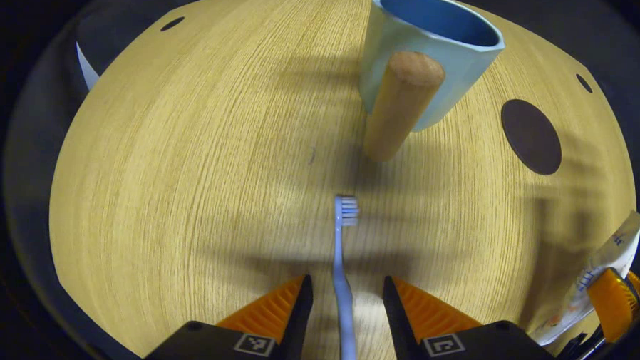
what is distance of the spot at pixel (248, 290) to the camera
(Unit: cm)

It's about 13.6 cm away.

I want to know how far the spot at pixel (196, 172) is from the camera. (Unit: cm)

Approximately 16.2 cm.

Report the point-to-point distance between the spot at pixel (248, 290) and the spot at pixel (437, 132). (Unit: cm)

Somewhere around 19.5 cm.

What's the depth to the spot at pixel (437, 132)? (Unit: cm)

Roughly 15.9 cm.

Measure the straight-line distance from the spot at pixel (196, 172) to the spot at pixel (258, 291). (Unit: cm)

I get 11.1 cm.

